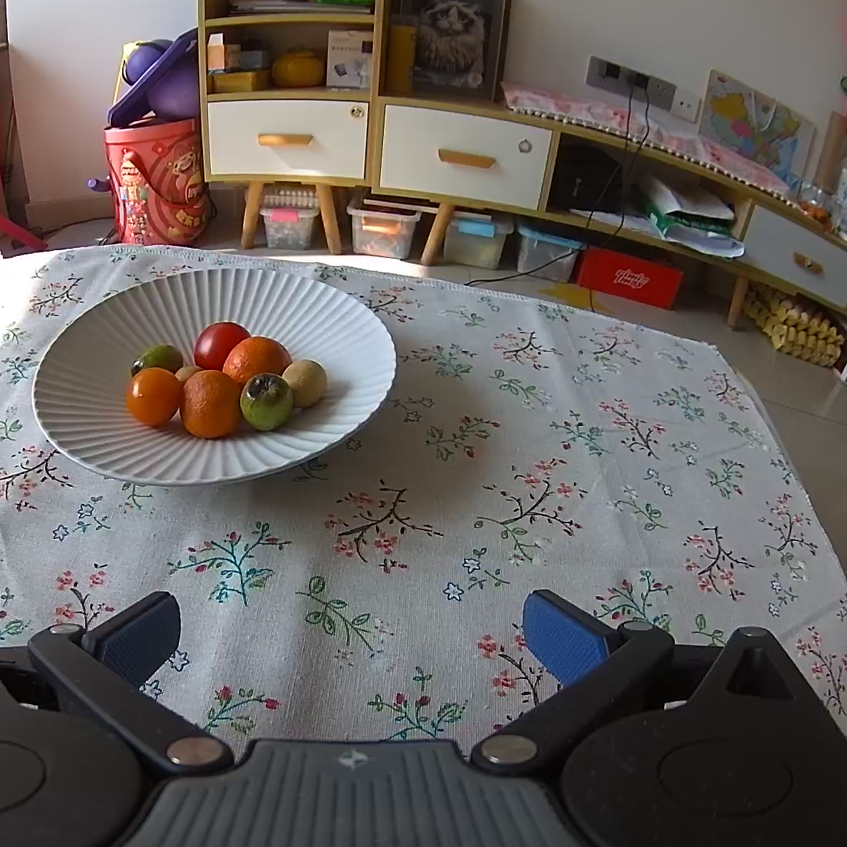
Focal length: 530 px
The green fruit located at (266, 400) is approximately 2.6 cm in width.
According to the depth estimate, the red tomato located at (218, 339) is 31.0 cm from the camera.
